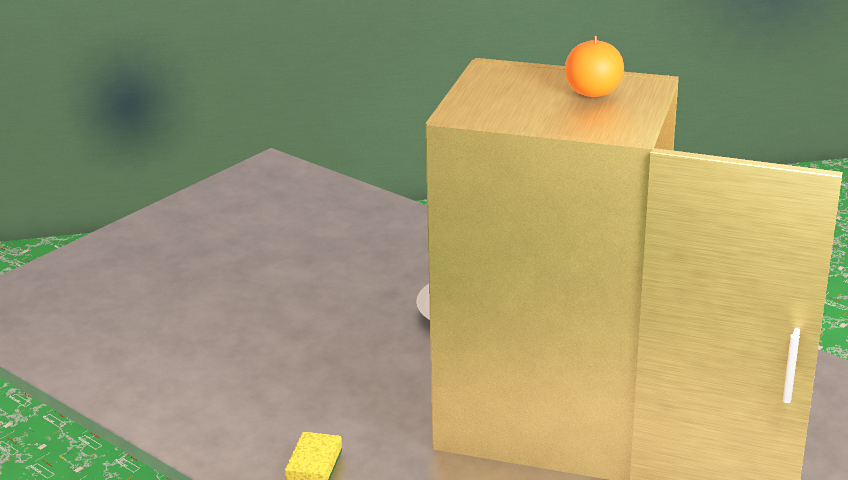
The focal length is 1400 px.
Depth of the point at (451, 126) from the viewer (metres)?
1.86 m
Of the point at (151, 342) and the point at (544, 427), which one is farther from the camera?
the point at (151, 342)
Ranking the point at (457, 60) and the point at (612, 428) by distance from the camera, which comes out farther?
the point at (457, 60)
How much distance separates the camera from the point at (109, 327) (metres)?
2.44 m
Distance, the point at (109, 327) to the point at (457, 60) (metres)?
2.34 m
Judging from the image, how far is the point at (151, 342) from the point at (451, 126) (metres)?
0.81 m
